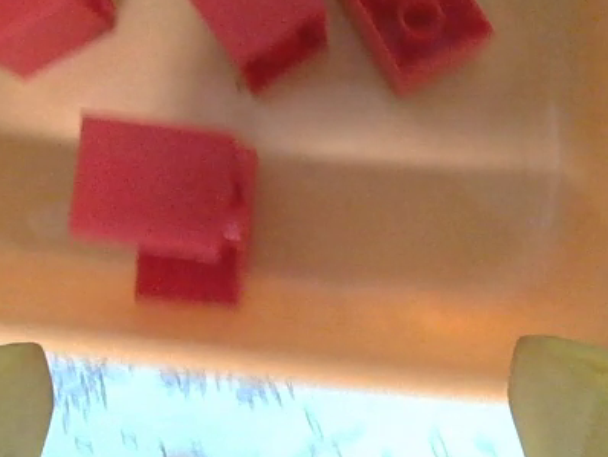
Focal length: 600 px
Prompt: Is the target, the red plastic brick at (416, 14), left or right of where the fingers are?
Response: right

Prompt: Moving forward 200 mm along where it's aimed, does the hand stay short of the red plastic brick at (416, 14)?
Response: no

Prompt: Is moving up or moving down in the wrist cam view what aims the gripper at the red plastic brick at (416, 14)?
Response: up

